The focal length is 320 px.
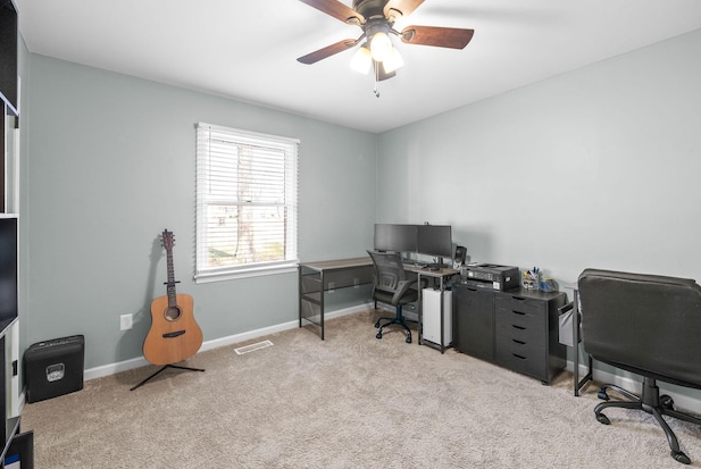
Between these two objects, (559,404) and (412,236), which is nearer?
(559,404)

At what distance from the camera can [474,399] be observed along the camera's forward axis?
2350mm

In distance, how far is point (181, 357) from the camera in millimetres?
2633

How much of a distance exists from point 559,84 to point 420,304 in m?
2.37

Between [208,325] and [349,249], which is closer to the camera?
[208,325]

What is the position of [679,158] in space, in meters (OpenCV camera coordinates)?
(2.30, -0.53, 2.26)

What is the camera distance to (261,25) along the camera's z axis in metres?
2.06

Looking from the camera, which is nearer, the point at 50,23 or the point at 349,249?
the point at 50,23

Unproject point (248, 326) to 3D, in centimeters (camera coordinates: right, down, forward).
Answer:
(-109, 98, 346)

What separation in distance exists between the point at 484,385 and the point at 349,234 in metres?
2.42

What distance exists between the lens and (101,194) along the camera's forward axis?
265 centimetres

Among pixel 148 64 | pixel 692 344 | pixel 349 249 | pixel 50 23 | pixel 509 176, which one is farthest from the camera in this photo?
pixel 349 249

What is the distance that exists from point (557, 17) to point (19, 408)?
431 cm

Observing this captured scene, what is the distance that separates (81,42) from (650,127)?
4.12 m

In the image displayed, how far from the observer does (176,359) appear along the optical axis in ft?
8.56

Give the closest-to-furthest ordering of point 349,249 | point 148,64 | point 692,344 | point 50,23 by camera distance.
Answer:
point 692,344 < point 50,23 < point 148,64 < point 349,249

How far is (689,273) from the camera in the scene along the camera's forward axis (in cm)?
224

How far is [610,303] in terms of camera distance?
1938 mm

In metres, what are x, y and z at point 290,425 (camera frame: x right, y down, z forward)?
(-0.38, 1.20, 2.05)

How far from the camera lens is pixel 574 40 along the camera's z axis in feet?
7.45

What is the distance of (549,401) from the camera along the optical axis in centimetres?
232

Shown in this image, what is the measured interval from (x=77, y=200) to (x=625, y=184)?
427 centimetres

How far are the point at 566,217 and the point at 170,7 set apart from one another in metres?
3.29
